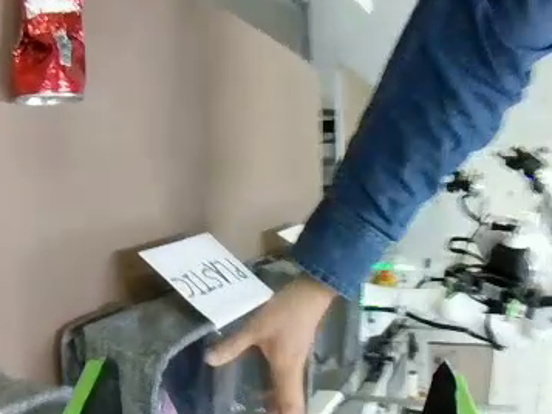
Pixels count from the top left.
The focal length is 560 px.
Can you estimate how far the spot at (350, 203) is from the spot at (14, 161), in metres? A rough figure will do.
I get 0.28 meters.
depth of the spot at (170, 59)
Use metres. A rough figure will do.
It's about 0.58 meters away.
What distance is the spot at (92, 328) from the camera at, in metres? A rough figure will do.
The spot at (92, 328) sits about 0.42 meters away.
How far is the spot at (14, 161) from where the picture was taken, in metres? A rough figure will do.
It's roughly 0.38 meters from the lens.
